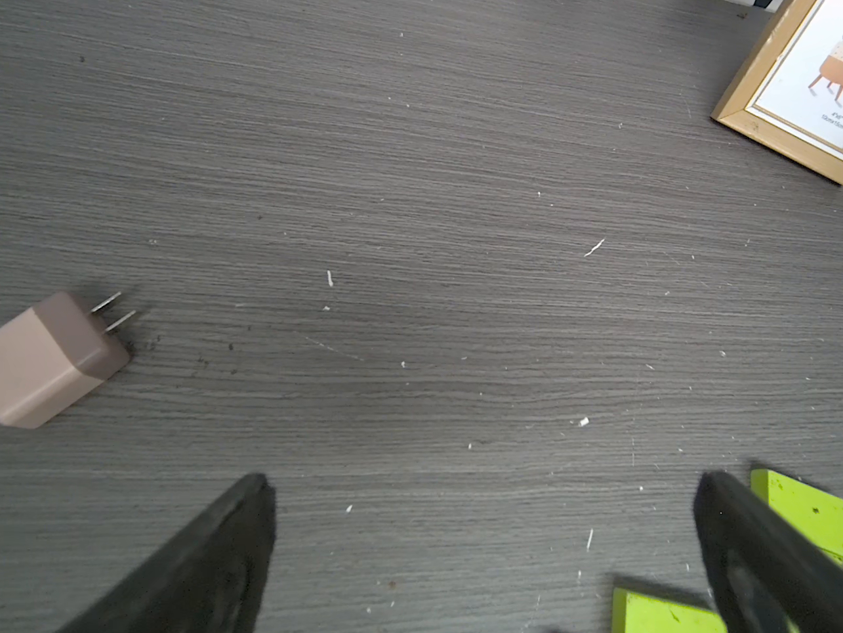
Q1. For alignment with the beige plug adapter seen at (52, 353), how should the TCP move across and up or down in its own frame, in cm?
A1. Left: 19.3 cm and down: 4.1 cm

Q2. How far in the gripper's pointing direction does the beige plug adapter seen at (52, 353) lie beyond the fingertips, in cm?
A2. Roughly 9.7 cm

